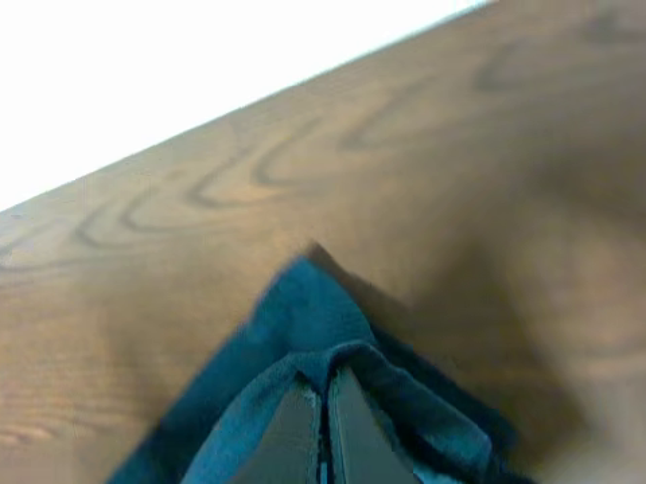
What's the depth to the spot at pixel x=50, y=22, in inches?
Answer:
approx. 15.5 inches
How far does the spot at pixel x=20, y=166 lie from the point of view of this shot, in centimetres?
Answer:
approx. 59.5 centimetres
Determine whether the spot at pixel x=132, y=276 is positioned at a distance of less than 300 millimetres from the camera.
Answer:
no
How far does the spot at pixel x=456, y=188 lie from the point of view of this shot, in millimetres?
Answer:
approx. 368 millimetres
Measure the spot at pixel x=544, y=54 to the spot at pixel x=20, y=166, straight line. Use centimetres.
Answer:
approx. 64.7 centimetres
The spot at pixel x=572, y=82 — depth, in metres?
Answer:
approx. 0.349 metres
